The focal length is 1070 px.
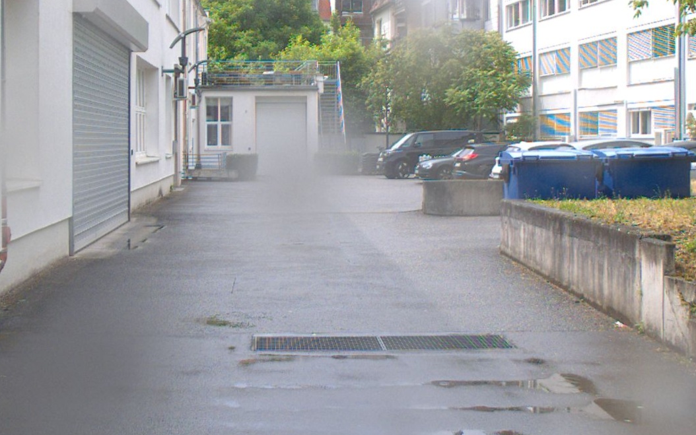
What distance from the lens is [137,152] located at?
79.1 ft

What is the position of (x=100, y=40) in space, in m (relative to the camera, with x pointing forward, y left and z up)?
(16.59, 3.92, 2.67)

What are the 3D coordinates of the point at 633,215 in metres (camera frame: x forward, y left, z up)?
(11.13, -2.91, 0.03)

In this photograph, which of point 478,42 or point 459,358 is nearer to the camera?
point 459,358

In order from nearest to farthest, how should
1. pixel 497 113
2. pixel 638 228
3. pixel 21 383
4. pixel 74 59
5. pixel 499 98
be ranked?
pixel 21 383 < pixel 638 228 < pixel 74 59 < pixel 499 98 < pixel 497 113

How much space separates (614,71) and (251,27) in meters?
36.4

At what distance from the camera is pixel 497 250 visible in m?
15.2

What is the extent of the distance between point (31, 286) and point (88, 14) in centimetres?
413

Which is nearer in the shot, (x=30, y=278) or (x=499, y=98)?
(x=30, y=278)

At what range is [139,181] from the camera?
861 inches

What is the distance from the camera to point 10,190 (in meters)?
11.5

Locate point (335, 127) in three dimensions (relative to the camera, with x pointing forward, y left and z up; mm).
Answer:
(58918, 710, 4735)

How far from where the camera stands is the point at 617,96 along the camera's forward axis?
4773 cm

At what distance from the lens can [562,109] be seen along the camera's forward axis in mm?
53909

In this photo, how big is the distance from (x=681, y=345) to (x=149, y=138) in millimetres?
19615

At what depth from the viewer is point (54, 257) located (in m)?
13.1

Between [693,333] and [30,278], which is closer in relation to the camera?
[693,333]

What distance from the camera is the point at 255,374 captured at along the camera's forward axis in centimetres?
782

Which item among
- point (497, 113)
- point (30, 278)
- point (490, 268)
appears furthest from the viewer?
point (497, 113)

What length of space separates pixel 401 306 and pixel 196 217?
11.3 metres

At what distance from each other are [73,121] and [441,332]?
6.94 m

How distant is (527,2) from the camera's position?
5845 cm

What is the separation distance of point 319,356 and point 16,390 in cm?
249
